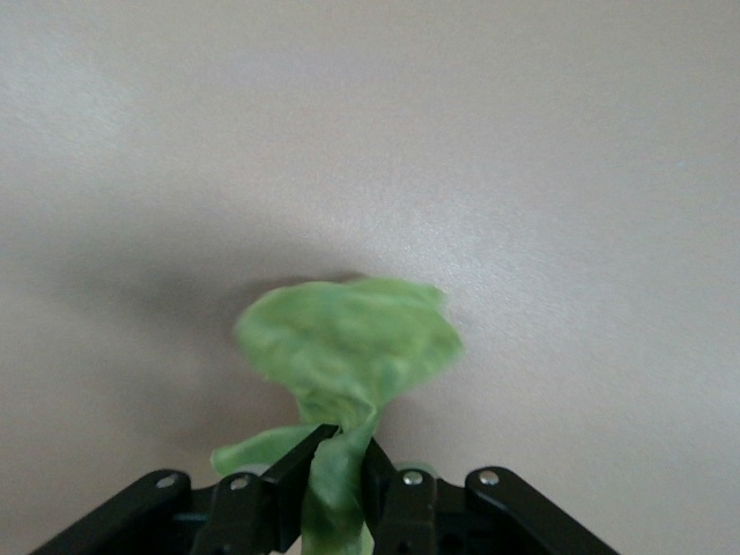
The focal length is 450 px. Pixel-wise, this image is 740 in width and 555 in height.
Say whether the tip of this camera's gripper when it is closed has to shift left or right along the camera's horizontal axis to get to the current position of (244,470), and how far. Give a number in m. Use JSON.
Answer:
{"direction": "left", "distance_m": 0.024}

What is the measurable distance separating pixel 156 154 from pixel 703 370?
248 mm

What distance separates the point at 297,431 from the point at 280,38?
15.3cm

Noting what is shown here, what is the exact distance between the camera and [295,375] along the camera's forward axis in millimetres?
160

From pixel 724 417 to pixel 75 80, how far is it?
1.006ft

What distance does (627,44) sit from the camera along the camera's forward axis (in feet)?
0.611

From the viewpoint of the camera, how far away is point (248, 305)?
0.183 m

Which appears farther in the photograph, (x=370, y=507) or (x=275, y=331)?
(x=275, y=331)

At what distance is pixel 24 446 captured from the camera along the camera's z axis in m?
0.181

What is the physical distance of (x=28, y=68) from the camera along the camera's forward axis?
17.7cm

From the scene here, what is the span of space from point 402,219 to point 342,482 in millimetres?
103

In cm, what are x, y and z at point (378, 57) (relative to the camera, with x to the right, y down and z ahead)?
(0.2, -9.1, 18.2)

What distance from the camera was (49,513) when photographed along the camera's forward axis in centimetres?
18.2

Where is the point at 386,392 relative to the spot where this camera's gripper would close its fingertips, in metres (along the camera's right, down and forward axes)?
(0.016, -0.019, -0.001)

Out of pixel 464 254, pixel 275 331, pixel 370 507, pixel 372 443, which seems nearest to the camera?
pixel 370 507

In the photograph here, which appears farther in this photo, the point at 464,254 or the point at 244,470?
the point at 464,254

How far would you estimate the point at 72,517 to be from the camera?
0.183m

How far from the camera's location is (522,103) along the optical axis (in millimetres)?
185

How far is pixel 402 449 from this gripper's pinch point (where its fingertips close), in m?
0.035

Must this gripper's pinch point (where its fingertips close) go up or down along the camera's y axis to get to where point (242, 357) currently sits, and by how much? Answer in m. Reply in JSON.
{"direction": "up", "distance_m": 0.028}

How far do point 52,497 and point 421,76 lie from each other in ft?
0.754

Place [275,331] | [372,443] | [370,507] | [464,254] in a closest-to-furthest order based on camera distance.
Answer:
[370,507], [372,443], [275,331], [464,254]

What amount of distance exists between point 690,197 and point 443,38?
125 millimetres

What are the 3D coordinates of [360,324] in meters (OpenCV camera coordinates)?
(-0.005, 0.016, 0.164)

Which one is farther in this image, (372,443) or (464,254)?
(464,254)

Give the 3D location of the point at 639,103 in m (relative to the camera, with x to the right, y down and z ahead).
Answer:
(0.113, -0.074, 0.187)

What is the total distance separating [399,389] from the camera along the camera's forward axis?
0.168 meters
